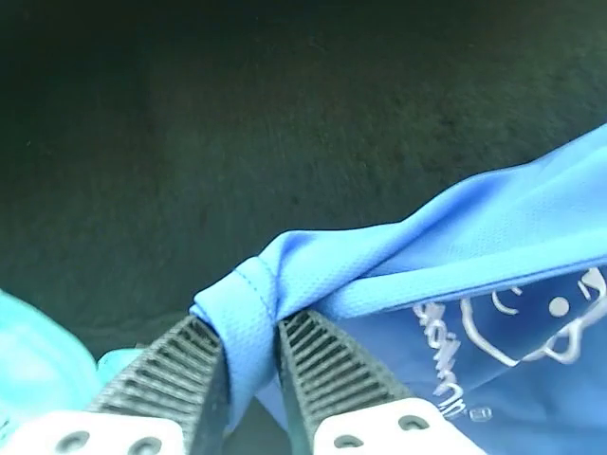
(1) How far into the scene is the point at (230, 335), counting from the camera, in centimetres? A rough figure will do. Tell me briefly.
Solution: The camera is separated from the point at (230, 335) by 10 centimetres.
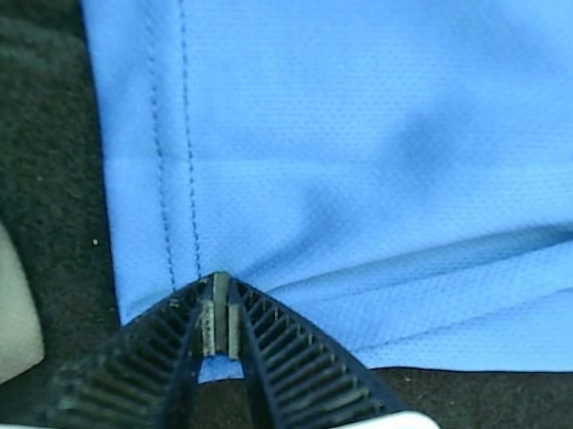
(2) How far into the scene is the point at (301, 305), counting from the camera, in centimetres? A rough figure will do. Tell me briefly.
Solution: The camera is separated from the point at (301, 305) by 13 centimetres.
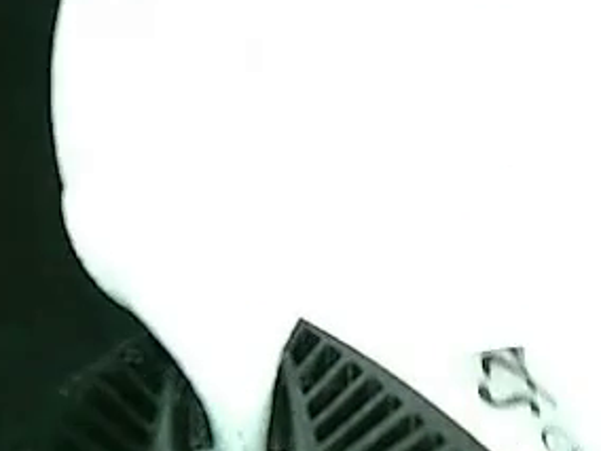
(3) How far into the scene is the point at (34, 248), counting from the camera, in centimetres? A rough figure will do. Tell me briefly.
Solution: The camera is separated from the point at (34, 248) by 17 centimetres.
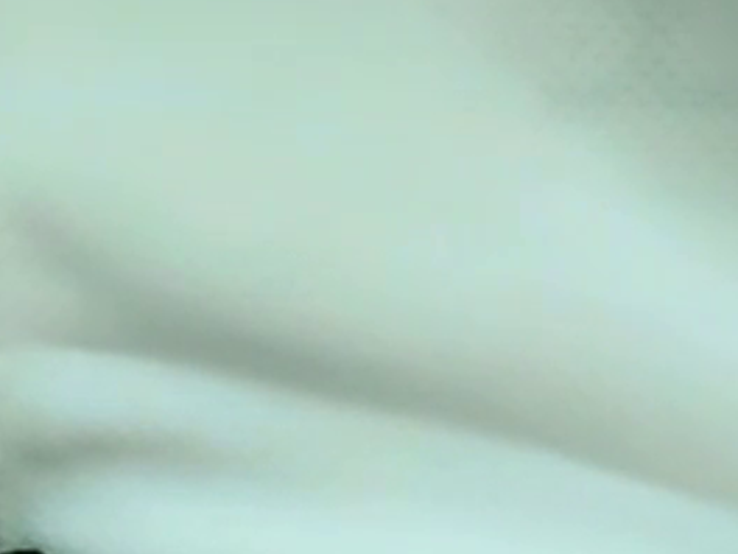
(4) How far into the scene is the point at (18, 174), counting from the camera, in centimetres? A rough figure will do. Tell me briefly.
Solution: The camera is separated from the point at (18, 174) by 13 centimetres.
